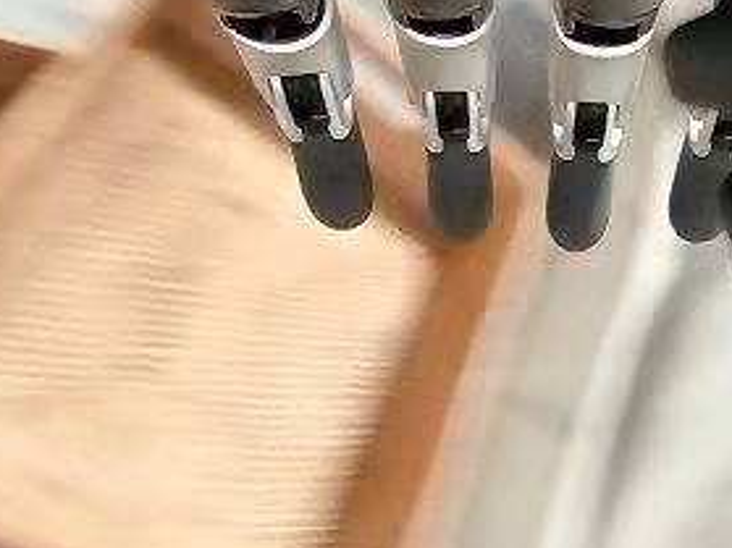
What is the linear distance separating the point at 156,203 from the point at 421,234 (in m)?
0.213

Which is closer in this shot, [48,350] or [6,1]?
[48,350]

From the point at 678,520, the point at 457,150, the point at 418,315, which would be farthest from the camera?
the point at 418,315

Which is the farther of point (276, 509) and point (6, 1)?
point (6, 1)

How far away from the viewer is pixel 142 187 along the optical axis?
0.575 meters

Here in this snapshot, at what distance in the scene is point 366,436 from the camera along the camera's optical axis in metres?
0.579

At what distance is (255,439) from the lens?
21.36 inches

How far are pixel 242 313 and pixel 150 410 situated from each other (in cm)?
9.4

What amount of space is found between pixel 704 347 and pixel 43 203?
43.2 centimetres

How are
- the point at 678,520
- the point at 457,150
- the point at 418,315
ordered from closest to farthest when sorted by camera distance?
1. the point at 457,150
2. the point at 678,520
3. the point at 418,315

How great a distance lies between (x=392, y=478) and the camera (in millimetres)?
518

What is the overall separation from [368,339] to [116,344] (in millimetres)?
179

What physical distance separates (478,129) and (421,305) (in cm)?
48.1

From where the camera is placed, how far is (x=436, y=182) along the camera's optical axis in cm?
19.2

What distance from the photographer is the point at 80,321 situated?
0.516 meters

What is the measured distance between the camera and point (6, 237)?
51.4 cm

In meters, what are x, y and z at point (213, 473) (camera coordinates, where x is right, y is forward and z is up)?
(-0.094, 0.521, -0.125)

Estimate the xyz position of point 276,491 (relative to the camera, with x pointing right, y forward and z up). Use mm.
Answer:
(-58, 535, -142)

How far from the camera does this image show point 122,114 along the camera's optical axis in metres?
0.588

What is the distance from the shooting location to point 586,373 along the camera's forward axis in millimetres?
577

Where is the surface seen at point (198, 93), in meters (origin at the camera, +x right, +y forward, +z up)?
(-0.113, 0.628, 0.122)

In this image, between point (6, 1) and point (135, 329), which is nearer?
point (135, 329)

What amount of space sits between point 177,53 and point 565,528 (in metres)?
0.421
